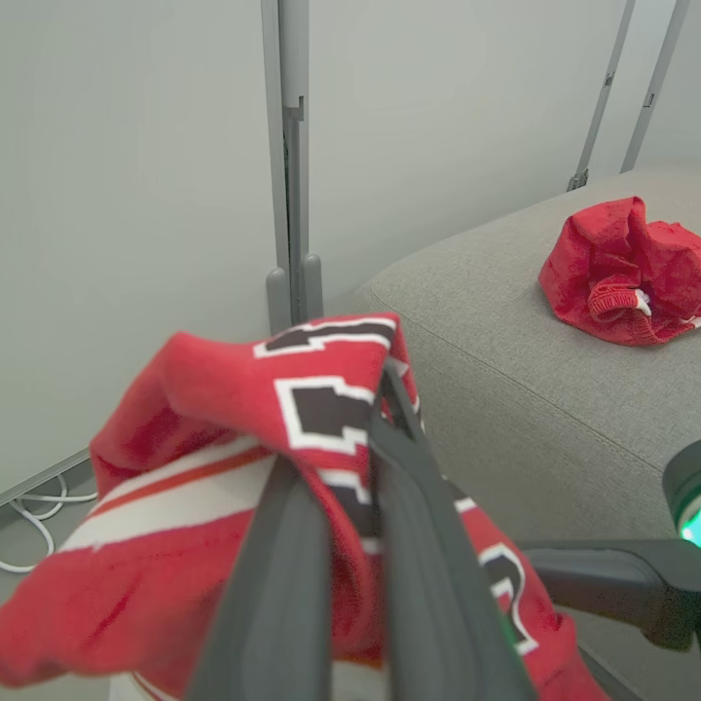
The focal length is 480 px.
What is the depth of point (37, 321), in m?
0.562
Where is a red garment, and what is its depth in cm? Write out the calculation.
Pixel: (635, 285)
Edges: (608, 340), (666, 223)
Size in pixels = √((666 − 608)² + (340 − 223)²) = 131 px
Actual size ≈ 12.1 cm
Distance from the camera = focal length × actual size ÷ size in pixels = 480 × 12.1 ÷ 131 = 44.3 cm
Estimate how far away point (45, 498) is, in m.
0.683
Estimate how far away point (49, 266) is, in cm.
54.5
